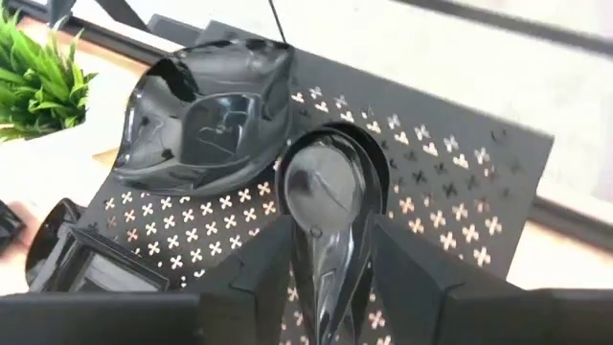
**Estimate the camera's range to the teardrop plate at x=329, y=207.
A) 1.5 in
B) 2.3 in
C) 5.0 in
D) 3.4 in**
C) 5.0 in

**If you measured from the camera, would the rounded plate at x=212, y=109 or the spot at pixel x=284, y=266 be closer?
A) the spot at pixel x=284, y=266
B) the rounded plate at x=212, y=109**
A) the spot at pixel x=284, y=266

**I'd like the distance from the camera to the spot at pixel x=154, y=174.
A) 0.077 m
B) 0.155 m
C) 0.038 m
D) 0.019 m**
B) 0.155 m

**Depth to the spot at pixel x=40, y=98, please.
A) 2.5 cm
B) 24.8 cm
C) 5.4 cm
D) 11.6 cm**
B) 24.8 cm

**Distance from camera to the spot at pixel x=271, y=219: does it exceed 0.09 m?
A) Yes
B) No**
A) Yes

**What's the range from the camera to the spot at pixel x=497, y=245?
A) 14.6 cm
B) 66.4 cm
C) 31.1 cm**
A) 14.6 cm

